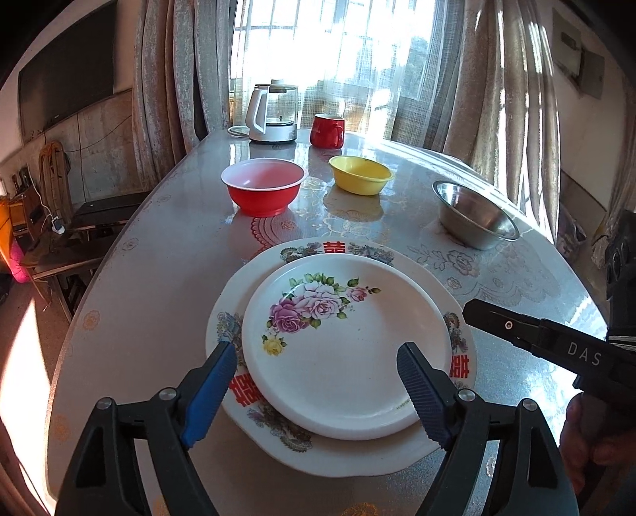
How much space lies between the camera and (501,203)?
545 millimetres

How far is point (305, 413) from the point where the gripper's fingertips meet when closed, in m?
0.042

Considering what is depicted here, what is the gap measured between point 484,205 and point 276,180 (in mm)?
373

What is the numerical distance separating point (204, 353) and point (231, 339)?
0.161 ft

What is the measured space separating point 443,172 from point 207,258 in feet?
2.240

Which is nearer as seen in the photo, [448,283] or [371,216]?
[448,283]

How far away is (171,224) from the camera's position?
28.7 centimetres

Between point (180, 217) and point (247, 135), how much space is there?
44.4cm

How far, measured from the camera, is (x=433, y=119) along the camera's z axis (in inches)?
35.68

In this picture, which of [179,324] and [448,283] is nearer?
[179,324]

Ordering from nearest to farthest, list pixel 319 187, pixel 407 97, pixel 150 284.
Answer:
pixel 150 284, pixel 319 187, pixel 407 97

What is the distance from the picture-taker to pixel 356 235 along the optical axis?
0.307 metres

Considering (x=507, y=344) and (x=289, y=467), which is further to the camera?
(x=507, y=344)

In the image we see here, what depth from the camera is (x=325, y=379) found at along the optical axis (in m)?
0.158

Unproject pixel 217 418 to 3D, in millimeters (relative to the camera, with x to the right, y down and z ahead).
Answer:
(-69, 100, 141)

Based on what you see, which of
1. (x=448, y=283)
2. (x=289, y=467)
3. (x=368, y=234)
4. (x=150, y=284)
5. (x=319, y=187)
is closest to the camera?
(x=289, y=467)

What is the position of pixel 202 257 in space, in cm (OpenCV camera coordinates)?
(-12.6, -2.1, 24.9)

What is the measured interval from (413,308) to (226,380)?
0.512ft

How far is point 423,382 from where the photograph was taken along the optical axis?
81 millimetres

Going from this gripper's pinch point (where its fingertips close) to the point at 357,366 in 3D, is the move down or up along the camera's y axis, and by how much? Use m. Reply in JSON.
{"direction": "down", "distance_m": 0.030}

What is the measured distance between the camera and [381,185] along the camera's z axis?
0.376 meters

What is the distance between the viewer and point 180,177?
394 millimetres

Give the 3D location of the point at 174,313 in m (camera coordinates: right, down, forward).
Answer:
(-0.130, 0.034, 0.196)

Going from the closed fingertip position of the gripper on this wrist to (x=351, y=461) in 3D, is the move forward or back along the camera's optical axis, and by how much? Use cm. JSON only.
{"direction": "back", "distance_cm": 2.8}

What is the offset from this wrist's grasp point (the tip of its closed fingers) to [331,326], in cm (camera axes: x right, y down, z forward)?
(1.3, 0.4, 5.8)

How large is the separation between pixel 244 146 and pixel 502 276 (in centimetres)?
62.1

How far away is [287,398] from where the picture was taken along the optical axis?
0.406 feet
